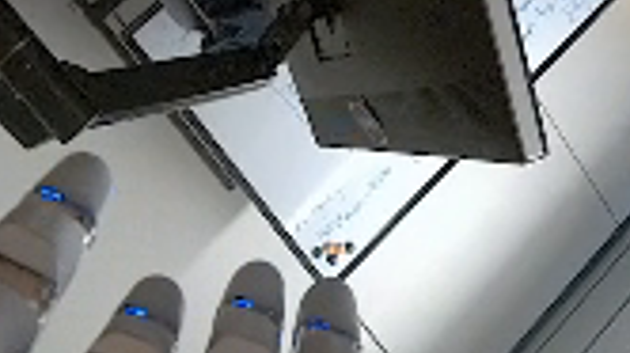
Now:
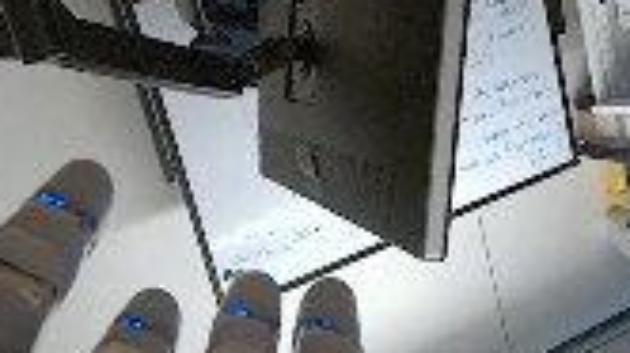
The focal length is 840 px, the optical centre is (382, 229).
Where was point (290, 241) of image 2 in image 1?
[362, 195]
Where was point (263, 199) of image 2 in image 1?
[320, 167]
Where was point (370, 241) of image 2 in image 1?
[438, 165]
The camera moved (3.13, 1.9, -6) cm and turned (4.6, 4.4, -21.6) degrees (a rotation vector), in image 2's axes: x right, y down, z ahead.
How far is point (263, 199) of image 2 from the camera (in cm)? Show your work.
Match in image 1: (320, 167)
Lens distortion: small
Corrected for the turn = (320, 167) rotated by (-4.6, -4.4, 21.6) degrees = (271, 202)
Shift in x = 271 − 263 = 8 px, too small to triangulate
Estimated depth ≈ 217.5 cm
